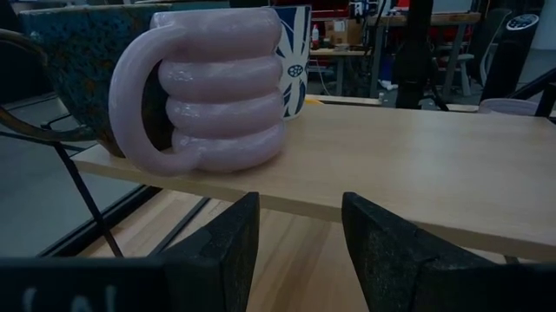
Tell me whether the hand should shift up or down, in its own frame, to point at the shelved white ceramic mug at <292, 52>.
Up.

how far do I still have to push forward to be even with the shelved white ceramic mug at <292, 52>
Roughly 18.0 cm.

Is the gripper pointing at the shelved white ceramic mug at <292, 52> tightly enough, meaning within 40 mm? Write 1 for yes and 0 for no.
0

